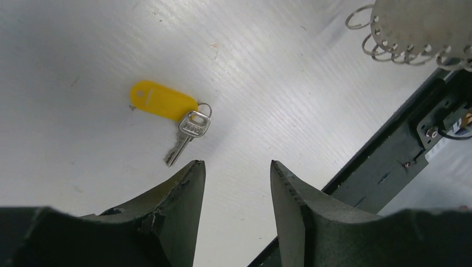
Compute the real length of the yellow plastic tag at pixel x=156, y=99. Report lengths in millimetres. 42 mm
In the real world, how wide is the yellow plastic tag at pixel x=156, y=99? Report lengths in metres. 0.021 m
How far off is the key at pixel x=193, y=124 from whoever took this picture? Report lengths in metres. 0.190 m
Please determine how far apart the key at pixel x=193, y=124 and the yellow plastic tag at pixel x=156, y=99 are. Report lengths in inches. 1.4 in
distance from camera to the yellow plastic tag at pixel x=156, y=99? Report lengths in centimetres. 16.9 cm
